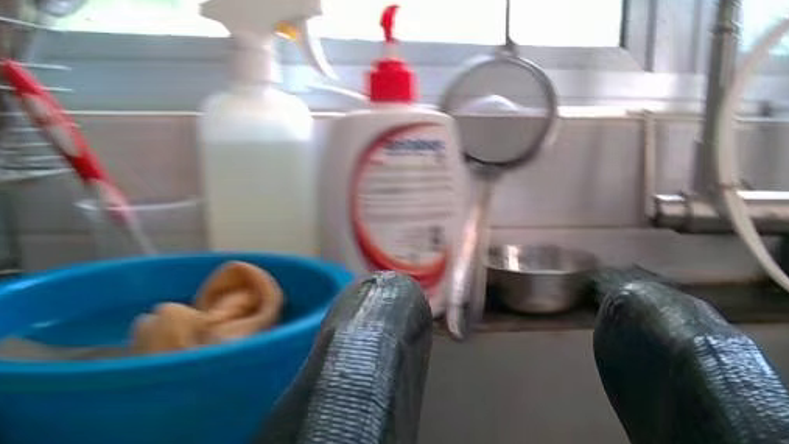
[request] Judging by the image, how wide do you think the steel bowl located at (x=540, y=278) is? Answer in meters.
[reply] 0.067 m
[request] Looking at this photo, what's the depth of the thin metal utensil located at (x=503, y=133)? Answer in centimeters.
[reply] 42.0 cm
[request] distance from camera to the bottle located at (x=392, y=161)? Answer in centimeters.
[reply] 37.4 cm
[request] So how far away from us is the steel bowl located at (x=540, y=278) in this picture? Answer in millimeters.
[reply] 405 mm
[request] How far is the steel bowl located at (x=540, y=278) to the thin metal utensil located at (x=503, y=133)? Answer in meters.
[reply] 0.099 m
